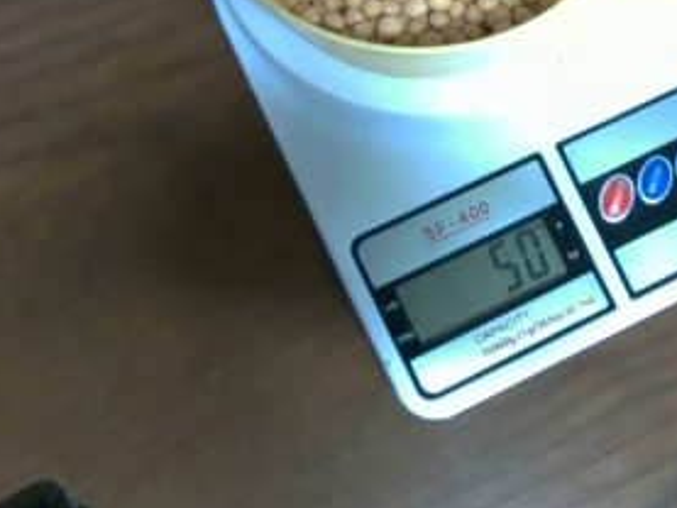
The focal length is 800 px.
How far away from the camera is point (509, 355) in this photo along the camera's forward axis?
0.241 m

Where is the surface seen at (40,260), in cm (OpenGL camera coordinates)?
(-9.8, -0.2, -27.7)

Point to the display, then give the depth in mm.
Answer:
(480, 274), 244 mm

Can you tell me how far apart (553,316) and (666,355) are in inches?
1.74

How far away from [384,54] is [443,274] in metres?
0.074

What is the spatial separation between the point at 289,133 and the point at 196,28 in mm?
66

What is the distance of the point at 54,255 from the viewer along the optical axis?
10.92 inches

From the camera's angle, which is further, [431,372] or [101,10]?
[101,10]

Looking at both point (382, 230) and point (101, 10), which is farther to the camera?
point (101, 10)

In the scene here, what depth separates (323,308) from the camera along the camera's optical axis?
0.265 meters

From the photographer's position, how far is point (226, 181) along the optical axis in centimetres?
27.8

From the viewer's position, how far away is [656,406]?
24.8 centimetres

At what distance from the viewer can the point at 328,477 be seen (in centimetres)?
25.3

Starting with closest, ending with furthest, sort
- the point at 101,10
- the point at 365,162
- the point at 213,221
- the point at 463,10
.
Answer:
the point at 463,10 < the point at 365,162 < the point at 213,221 < the point at 101,10

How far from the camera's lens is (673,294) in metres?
0.243

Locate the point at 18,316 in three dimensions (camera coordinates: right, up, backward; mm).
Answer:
(-103, -20, -274)

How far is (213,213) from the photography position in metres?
0.276
